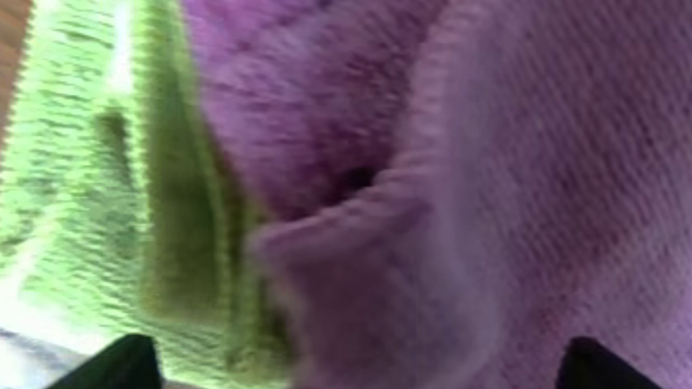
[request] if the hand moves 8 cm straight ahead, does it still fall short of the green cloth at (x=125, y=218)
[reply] No
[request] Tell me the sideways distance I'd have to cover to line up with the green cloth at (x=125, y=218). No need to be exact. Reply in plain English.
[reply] The lateral offset of the green cloth at (x=125, y=218) from the gripper fingertips is 5 cm left.
